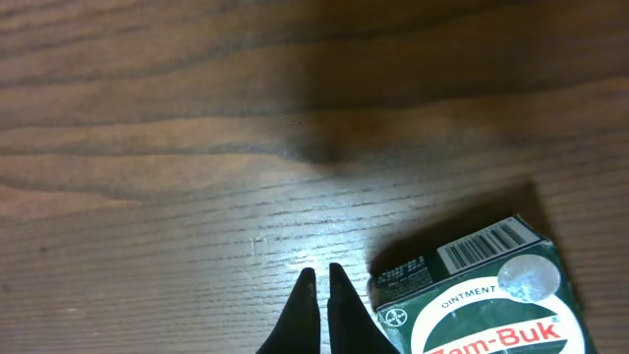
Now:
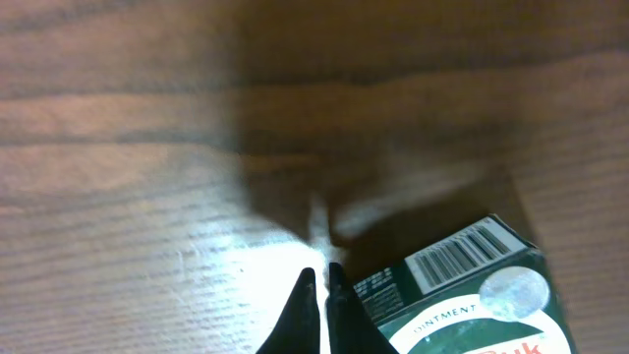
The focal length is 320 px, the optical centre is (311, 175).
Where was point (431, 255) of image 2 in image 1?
[459, 245]
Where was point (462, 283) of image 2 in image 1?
[483, 266]
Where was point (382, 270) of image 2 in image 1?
[417, 258]
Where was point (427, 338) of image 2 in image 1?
[453, 313]
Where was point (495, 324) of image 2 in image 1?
[513, 304]
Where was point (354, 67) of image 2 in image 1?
[394, 94]
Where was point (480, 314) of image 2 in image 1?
[499, 294]
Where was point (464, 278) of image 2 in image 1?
[484, 263]
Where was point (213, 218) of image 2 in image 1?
[279, 213]
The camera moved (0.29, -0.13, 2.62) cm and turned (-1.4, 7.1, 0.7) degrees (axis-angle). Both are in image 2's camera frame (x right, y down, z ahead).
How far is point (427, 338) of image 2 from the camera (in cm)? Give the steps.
In image 1: (453, 313)
Lens distortion: small
With the camera's turn undone = (453, 313) rotated by (1.4, -7.1, -0.7) degrees = (408, 296)
Disparity in y = 296 - 338 = -42 px
Pixels from centre = 296 - 175 = 121 px
Depth = (focal length * move down - pixels from centre * move ahead) / disparity = (320 * (-0.13) - 121 * 2.62) / (-42) = (-41.6 - 317.02) / (-42) = -358.62 / (-42) = 8.5 cm
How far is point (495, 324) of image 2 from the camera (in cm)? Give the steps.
In image 1: (513, 304)
Lens distortion: small
With the camera's turn undone = (513, 304) rotated by (1.4, -7.1, -0.7) degrees = (461, 285)
Disparity in y = 285 - 324 = -39 px
Pixels from centre = 285 - 175 = 110 px
Depth = (focal length * move down - pixels from centre * move ahead) / disparity = (320 * (-0.13) - 110 * 2.62) / (-39) = (-41.6 - 288.2) / (-39) = -329.8 / (-39) = 8.5 cm
